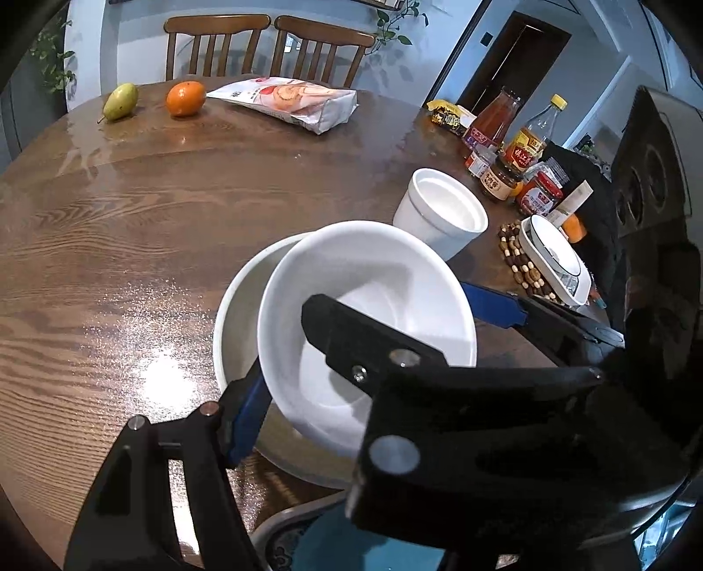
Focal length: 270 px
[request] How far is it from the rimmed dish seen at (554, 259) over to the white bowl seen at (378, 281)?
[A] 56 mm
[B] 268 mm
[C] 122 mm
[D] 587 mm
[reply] B
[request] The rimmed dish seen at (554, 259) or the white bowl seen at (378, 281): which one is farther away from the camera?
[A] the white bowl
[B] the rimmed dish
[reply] B
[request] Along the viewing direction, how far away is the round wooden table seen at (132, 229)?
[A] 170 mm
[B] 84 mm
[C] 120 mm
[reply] A
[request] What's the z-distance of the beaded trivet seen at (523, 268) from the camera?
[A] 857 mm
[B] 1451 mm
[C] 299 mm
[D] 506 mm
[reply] C
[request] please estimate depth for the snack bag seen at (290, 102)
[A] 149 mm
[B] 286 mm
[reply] B
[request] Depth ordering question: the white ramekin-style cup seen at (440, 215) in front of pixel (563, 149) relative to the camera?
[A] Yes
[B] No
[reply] A
